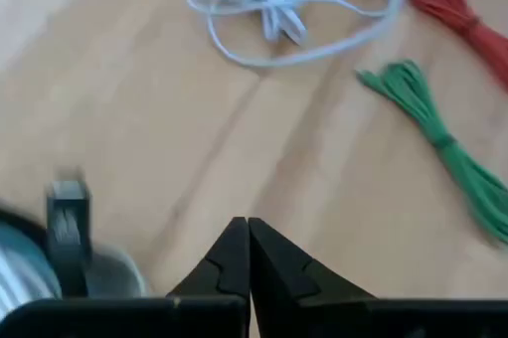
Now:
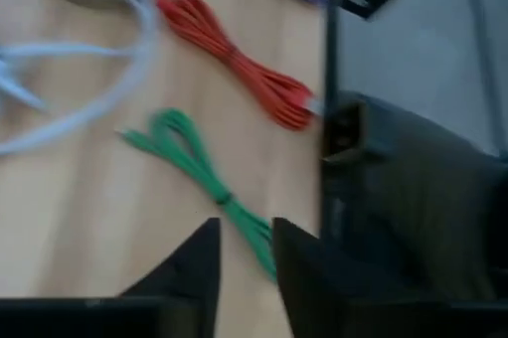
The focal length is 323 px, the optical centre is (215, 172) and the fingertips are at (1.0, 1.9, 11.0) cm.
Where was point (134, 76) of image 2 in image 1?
[376, 30]
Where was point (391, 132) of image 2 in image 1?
out of view
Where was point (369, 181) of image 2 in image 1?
out of view
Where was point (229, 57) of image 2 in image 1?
[470, 27]
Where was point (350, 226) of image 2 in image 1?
out of view
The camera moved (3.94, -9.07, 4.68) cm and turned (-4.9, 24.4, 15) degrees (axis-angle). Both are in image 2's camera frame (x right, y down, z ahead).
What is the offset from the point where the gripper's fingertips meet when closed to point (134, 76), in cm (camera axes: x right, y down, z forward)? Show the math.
Same point in image 1: (376, 30)
Lens distortion: small
Without the rotation = (376, 30) rotated by (4.9, -24.4, -15) degrees = (189, -9)
Disparity in y = -9 - 76 = -85 px
Pixels from centre = -9 - 172 = -181 px
Depth = (focal length · move down - pixels from centre · move ahead) / disparity = (323 · (-9.07) - (-181) · 4.68) / (-85) = (-2929.61 - (-847.08)) / (-85) = -2082.53 / (-85) = 24.5 cm
Right of the camera = (x - centre x) · depth / focal length = (134 - 215) · 24.5 / 323 = -6.1 cm
Down from the camera = (y - centre y) · depth / focal length = (76 - 172) · 24.5 / 323 = -7.3 cm
From the fingertips = (right, down, depth) - fingertips = (-6.1, -7.3, 24.5) - (1.0, 1.9, 11.0) = (-7.1, -9.2, 13.5) cm
Is that point where the fingertips would close? no
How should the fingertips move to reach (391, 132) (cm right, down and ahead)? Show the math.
Same point in image 1: out of view, so can't triangulate
Estimated depth ≈ 24.5 cm
Right of the camera ≈ 13.5 cm
Down from the camera ≈ -3.0 cm
From the fingertips = (right, down, depth) - fingertips = (13.5, -3.0, 24.5) - (1.0, 1.9, 11.0) = (12.5, -4.9, 13.5) cm
Is that point where the fingertips would close? no
